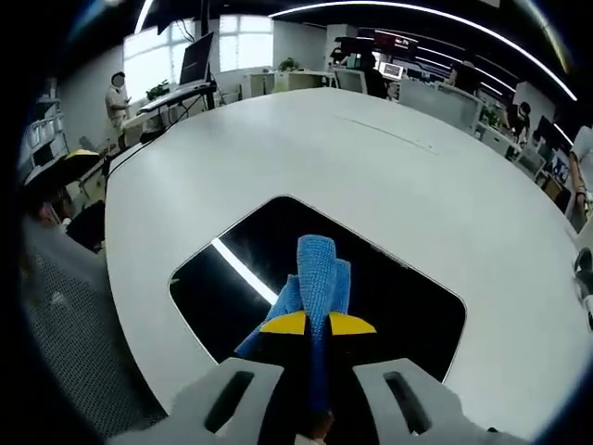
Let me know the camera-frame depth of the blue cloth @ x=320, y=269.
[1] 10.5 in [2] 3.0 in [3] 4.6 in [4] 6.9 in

3

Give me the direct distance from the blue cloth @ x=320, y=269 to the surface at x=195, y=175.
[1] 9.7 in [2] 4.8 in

1

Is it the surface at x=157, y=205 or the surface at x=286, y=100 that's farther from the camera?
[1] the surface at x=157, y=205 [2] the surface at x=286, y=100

2

